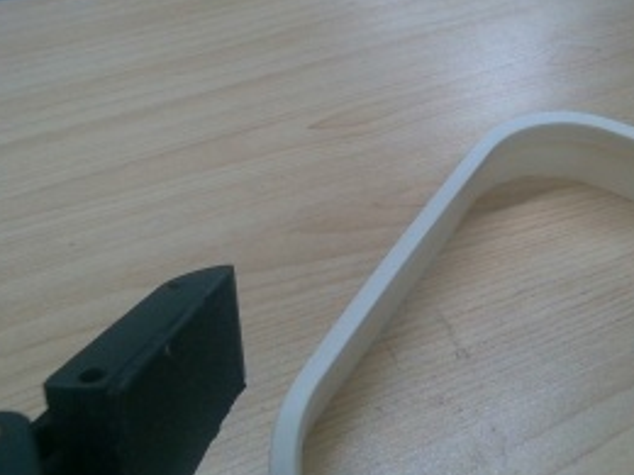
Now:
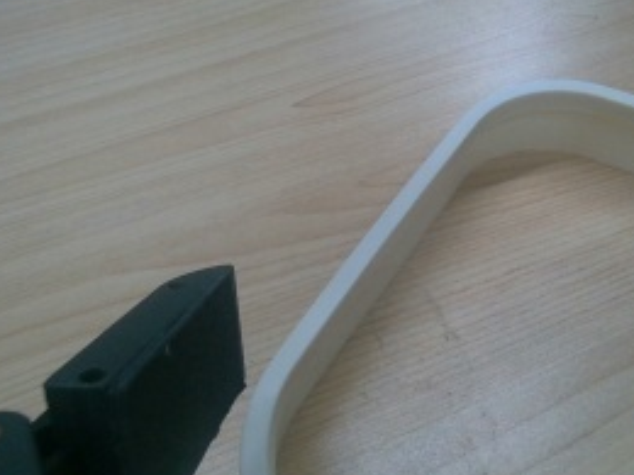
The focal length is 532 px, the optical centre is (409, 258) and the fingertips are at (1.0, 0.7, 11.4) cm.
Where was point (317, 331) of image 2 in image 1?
[341, 347]
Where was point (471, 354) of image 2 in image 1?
[481, 372]
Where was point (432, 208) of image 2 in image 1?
[446, 230]
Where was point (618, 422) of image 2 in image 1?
[621, 439]
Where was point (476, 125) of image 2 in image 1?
[491, 151]
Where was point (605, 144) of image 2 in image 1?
[608, 173]
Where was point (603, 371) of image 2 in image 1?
[606, 390]
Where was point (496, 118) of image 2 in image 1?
[508, 145]
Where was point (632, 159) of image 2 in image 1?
out of view
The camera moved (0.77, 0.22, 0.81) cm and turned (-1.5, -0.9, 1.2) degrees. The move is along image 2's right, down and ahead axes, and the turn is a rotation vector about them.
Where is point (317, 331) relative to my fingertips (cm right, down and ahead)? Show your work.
Match in image 1: (341, 347)
Lens distortion: small
Without the rotation = (341, 347) rotated by (1.5, 0.9, -1.2) degrees = (351, 334)
Shift in x = 351 - 317 = 34 px
Pixels from centre = 351 - 409 = -58 px
Depth = (focal length * move right - pixels from centre * move ahead) / shift = (532 * 0.77 - (-58) * 0.81) / 34 = (409.64 - (-46.98)) / 34 = 456.62 / 34 = 13.4 cm
Right of the camera = (x - centre x) * depth / focal length = (317 - 409) * 13.4 / 532 = -2.3 cm
Down from the camera = (y - centre y) * depth / focal length = (331 - 258) * 13.4 / 532 = 1.8 cm
From the fingertips = (right, down, depth) - fingertips = (-2.3, 1.8, 13.4) - (1.0, 0.7, 11.4) = (-3.3, 1.1, 2.0) cm
If I closed now, would that point be between the fingertips? no
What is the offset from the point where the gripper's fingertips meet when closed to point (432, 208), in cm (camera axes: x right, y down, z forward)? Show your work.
Match in image 1: (446, 230)
Lens distortion: small
Without the rotation = (446, 230) rotated by (1.5, 0.9, -1.2) degrees = (454, 215)
Shift in x = 454 - 432 = 22 px
Pixels from centre = 454 - 409 = 45 px
Depth = (focal length * move right - pixels from centre * move ahead) / shift = (532 * 0.77 - 45 * 0.81) / 22 = (409.64 - 36.45) / 22 = 373.19 / 22 = 17.0 cm
Right of the camera = (x - centre x) * depth / focal length = (432 - 409) * 17.0 / 532 = 0.7 cm
Down from the camera = (y - centre y) * depth / focal length = (208 - 258) * 17.0 / 532 = -1.6 cm
From the fingertips = (right, down, depth) - fingertips = (0.7, -1.6, 17.0) - (1.0, 0.7, 11.4) = (-0.3, -2.3, 5.6) cm
If I closed now, would that point be between the fingertips? no
